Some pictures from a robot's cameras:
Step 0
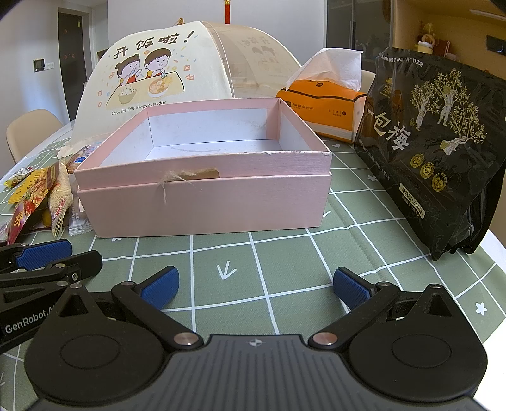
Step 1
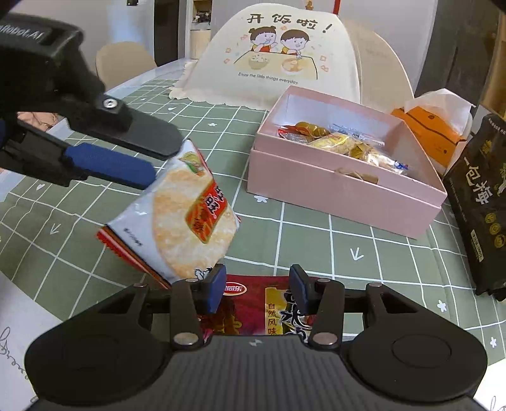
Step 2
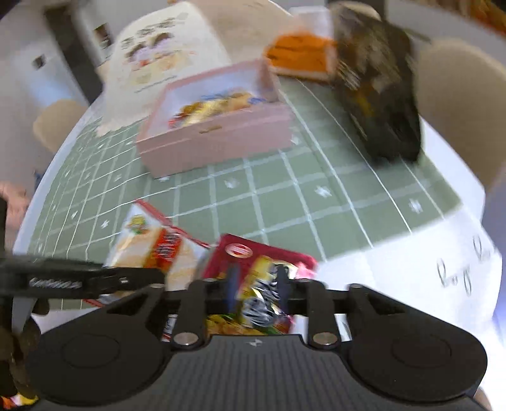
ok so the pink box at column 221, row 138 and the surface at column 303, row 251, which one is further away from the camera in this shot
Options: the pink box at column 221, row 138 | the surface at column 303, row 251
the pink box at column 221, row 138
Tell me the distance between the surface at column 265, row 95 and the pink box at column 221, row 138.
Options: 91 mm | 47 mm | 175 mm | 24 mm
175 mm
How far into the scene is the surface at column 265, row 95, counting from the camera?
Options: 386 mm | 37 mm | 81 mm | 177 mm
386 mm
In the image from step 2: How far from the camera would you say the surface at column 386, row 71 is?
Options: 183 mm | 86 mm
183 mm
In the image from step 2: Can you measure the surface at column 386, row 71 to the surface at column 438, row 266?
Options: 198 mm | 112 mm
198 mm
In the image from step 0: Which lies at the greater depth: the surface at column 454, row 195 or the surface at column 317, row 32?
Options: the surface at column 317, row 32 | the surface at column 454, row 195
the surface at column 317, row 32
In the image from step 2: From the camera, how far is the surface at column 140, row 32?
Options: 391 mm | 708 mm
391 mm
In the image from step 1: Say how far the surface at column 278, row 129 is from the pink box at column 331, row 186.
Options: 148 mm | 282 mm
148 mm
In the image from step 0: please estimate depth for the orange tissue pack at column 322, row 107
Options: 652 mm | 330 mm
330 mm
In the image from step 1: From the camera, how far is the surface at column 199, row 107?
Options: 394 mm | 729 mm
394 mm
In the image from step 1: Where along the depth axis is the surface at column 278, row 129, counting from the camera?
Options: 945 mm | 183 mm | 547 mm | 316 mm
316 mm
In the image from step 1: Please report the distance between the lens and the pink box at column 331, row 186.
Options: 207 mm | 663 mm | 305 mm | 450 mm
207 mm
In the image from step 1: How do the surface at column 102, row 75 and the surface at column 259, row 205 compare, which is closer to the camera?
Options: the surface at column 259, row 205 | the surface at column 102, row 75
the surface at column 259, row 205
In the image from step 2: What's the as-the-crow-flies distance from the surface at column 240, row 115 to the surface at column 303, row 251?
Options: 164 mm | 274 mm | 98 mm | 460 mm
164 mm
